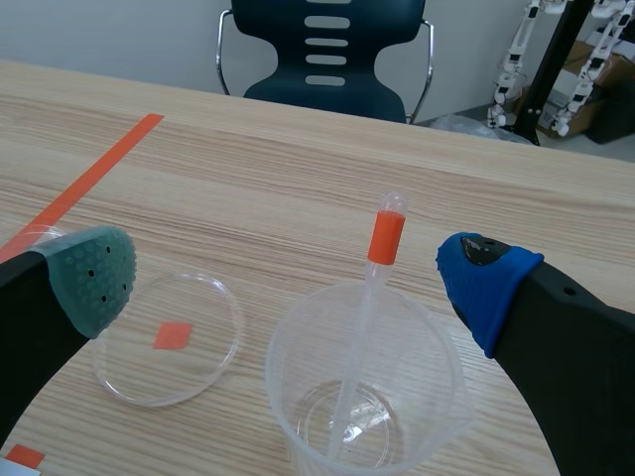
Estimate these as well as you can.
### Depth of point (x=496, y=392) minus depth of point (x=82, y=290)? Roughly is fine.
Roughly 15 cm.

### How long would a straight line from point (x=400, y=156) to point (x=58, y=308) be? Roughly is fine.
Roughly 35 cm.

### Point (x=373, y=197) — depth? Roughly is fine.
Roughly 35 cm.

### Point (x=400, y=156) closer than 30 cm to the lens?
No.

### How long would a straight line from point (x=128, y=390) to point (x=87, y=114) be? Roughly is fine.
Roughly 34 cm.

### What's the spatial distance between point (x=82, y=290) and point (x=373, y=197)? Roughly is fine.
Roughly 28 cm.

